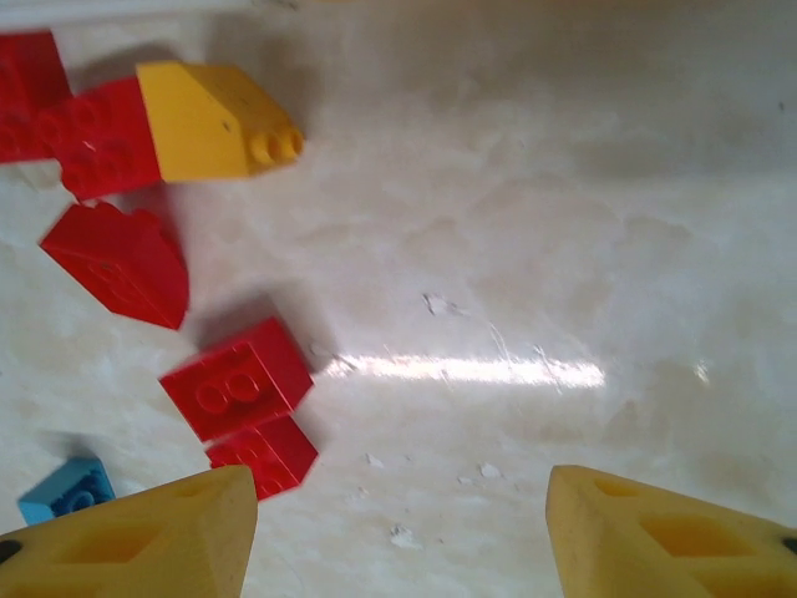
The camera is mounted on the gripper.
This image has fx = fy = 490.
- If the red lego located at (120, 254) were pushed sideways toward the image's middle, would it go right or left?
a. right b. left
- a
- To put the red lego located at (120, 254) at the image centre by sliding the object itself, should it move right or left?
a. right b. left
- a
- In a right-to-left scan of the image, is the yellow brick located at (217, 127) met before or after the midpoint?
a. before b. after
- b
